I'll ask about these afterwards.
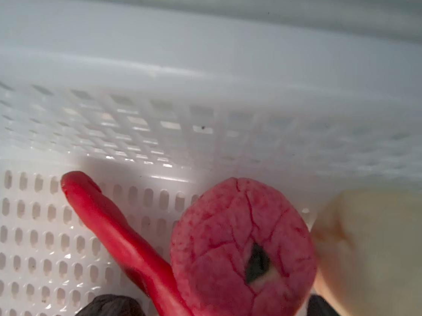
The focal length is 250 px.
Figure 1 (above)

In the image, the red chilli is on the left.
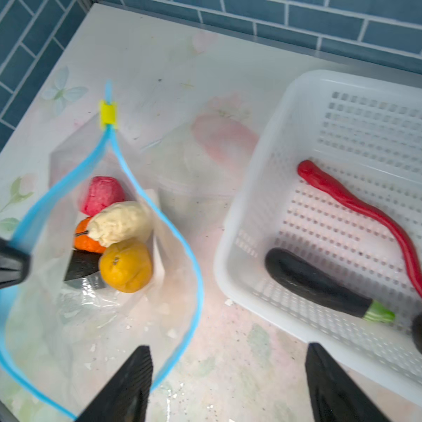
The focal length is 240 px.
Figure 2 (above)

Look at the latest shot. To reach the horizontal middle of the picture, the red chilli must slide left.
